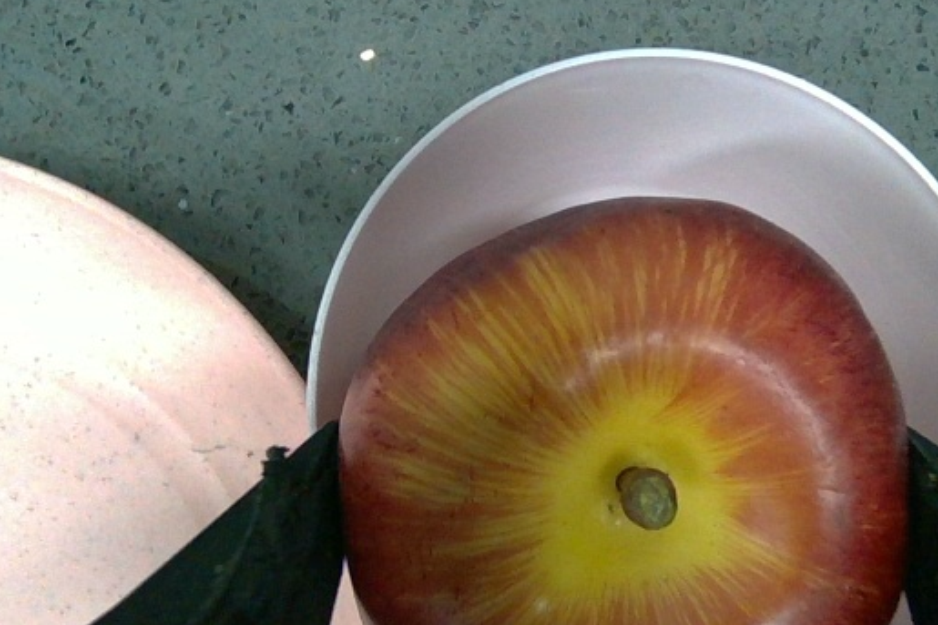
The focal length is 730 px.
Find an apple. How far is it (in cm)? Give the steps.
Pixel: (625, 429)
Opposite edges: (341, 471), (906, 471)
Span in the image = 906 − 341 = 565 px
Real span ≈ 6.7 cm
Depth = focal length × real span / span in the image = 730 × 6.7 / 565 = 8.7 cm
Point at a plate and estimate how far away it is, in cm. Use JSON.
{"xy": [128, 398], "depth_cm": 14.9}
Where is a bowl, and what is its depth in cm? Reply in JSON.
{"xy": [654, 122], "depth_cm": 14.0}
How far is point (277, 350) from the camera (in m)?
0.133
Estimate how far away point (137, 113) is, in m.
0.169
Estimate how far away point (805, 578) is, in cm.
7.9
